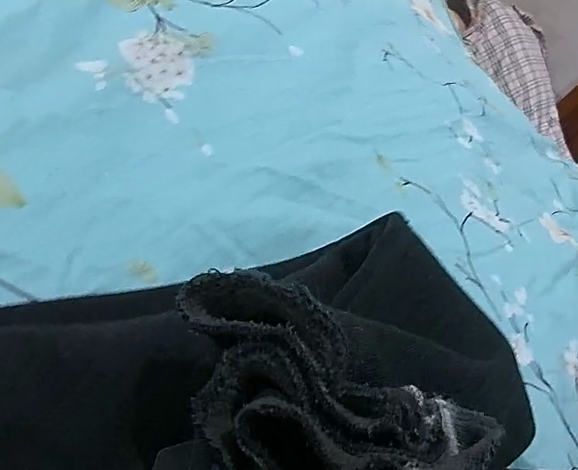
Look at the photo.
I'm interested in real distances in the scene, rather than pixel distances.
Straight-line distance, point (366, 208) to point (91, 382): 18 centimeters.
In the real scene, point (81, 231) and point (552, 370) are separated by 29 centimeters, point to point.
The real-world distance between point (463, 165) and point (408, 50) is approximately 16 centimeters.
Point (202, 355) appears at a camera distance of 14 centimeters.
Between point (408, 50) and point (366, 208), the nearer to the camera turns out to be point (366, 208).
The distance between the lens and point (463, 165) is 37 centimeters.
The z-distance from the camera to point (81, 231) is 15 centimeters.
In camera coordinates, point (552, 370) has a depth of 28 centimeters.
